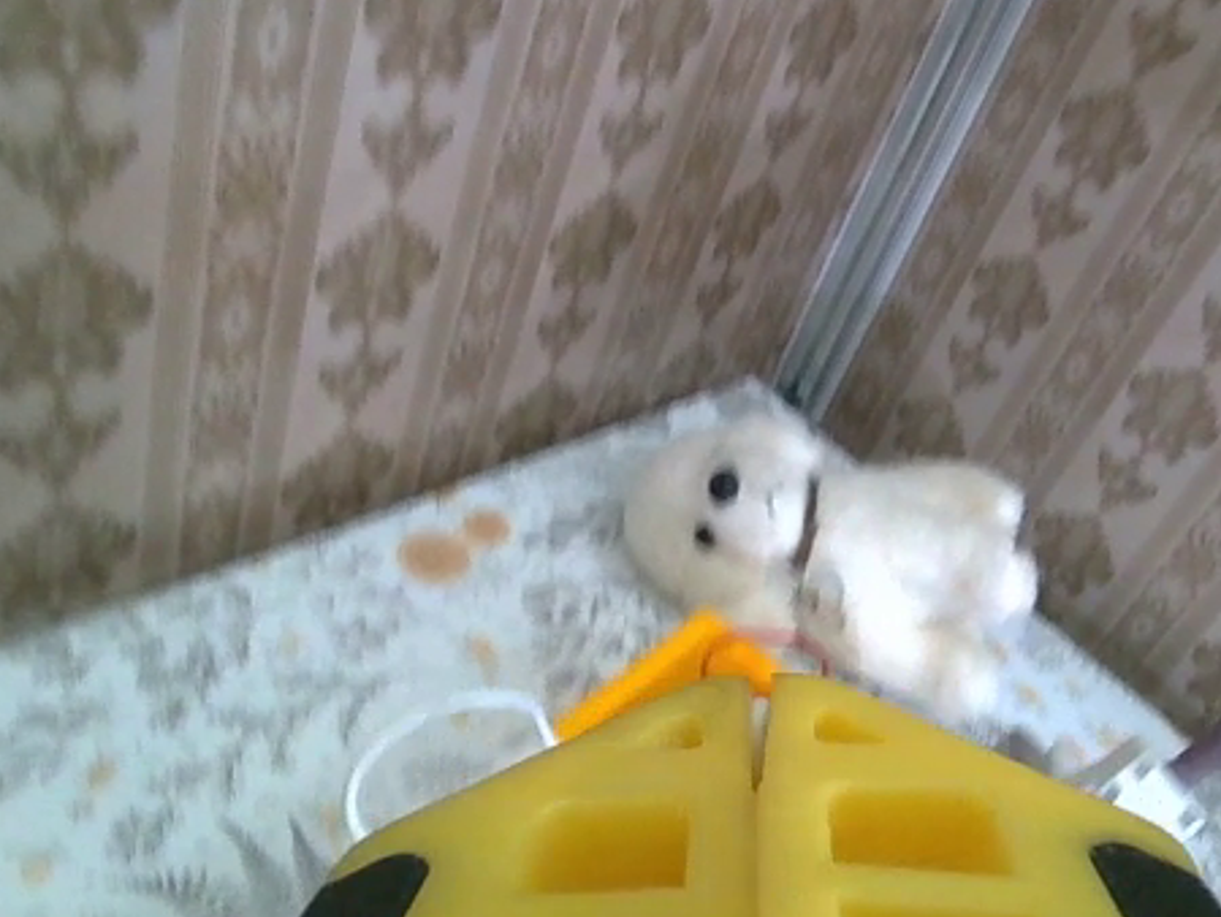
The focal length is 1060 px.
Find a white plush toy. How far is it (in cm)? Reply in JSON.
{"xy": [894, 562], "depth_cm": 60.0}
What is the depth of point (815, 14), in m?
0.644
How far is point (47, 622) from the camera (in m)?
0.498
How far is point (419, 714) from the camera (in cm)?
51.1
